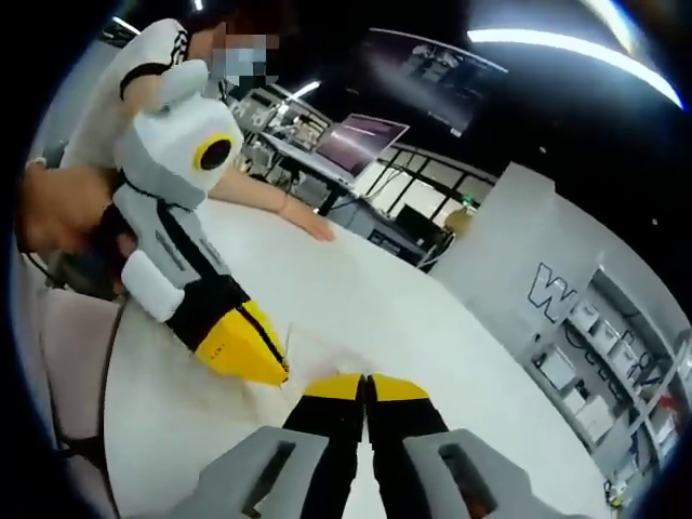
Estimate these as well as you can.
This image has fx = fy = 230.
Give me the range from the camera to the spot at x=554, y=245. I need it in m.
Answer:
Around 2.667 m.
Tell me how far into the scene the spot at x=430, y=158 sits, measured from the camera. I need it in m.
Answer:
Somewhere near 4.399 m.
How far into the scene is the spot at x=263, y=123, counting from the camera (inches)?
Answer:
Maybe 163.2 in.
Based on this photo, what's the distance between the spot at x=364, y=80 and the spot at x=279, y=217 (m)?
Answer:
approx 0.603 m
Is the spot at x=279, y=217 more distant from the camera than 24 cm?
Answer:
Yes
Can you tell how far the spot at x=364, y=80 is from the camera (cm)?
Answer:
59.9 cm.
